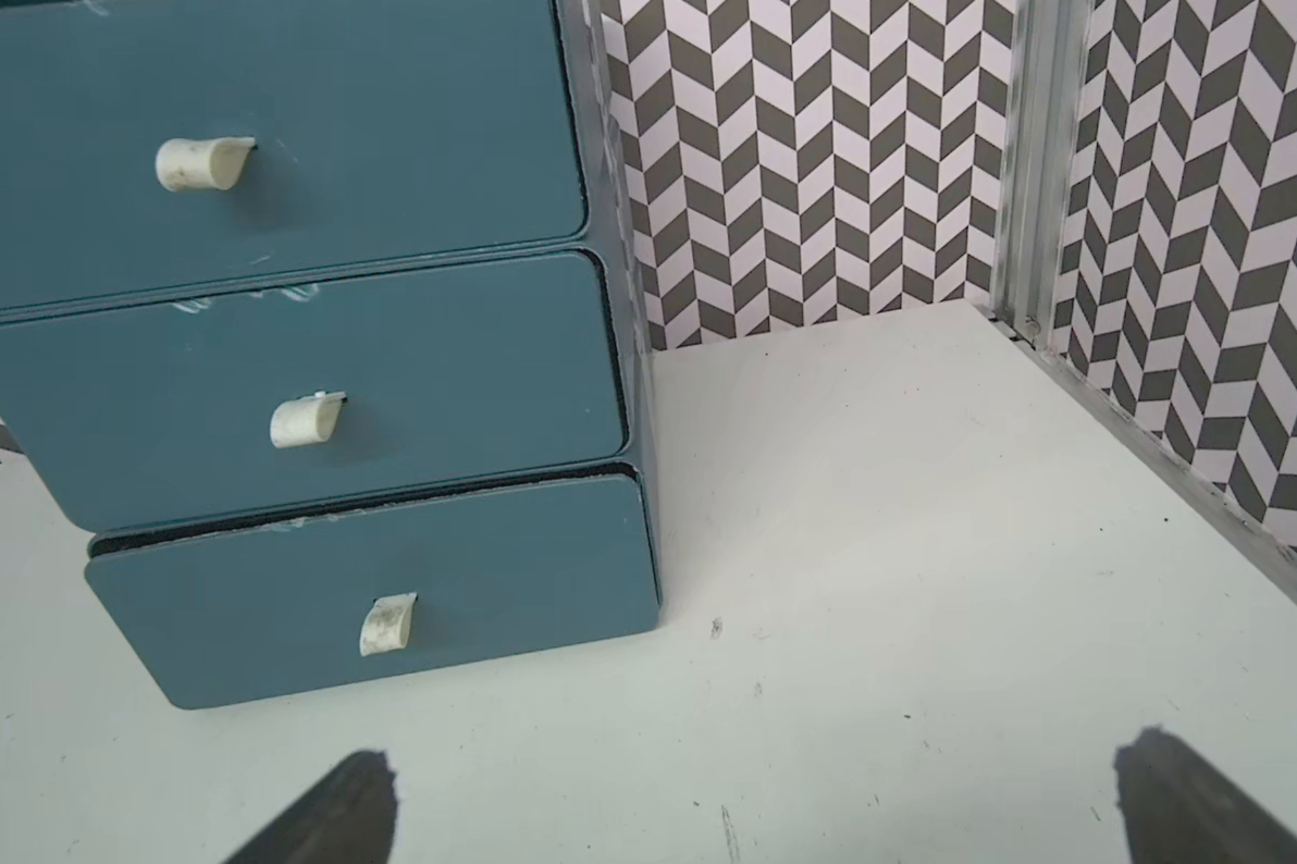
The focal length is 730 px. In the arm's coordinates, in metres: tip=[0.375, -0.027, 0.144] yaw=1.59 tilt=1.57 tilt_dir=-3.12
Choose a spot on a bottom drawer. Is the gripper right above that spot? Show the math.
Bottom drawer: pixel (383, 606)
Going straight down, the gripper lands: below the picture
Offset right in the picture ≈ -0.124 m
Offset up in the picture ≈ 0.127 m
Picture right, in the arm's axes = (cos(yaw), sin(yaw)) = (cos(1.59), sin(1.59)) = (-0.019, 1.000)
Picture up, in the arm's axes = (-sin(yaw), cos(yaw)) = (-1.000, -0.019)
Move = offset right · picture right + offset up · picture up = -0.124 · (-0.019, 1.000) + 0.127 · (-1.000, -0.019) = (-0.125, -0.126) m
New position = tip + move = (0.375, -0.027) + (-0.125, -0.126) = (0.250, -0.153) m
Length of the move = √((-0.125)² + (-0.126)²) = 0.177 m
Lined up (within 0.02 m)? 0.177 ≥ 0.02, so no
